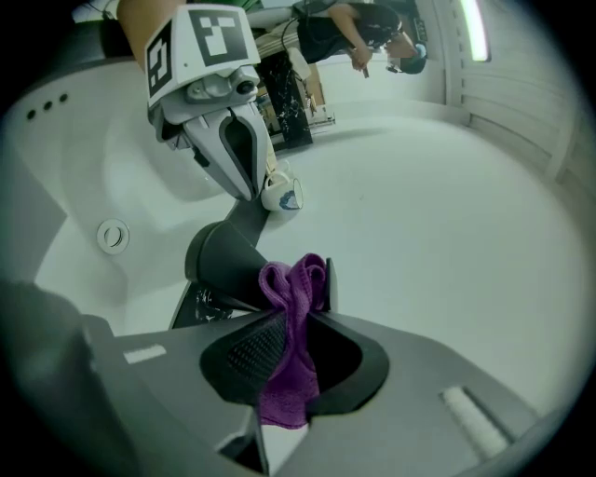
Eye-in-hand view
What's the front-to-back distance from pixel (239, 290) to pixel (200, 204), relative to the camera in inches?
6.6
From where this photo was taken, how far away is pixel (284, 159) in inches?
26.3
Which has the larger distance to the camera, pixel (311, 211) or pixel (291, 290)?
pixel (311, 211)
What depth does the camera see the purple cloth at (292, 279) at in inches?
4.4
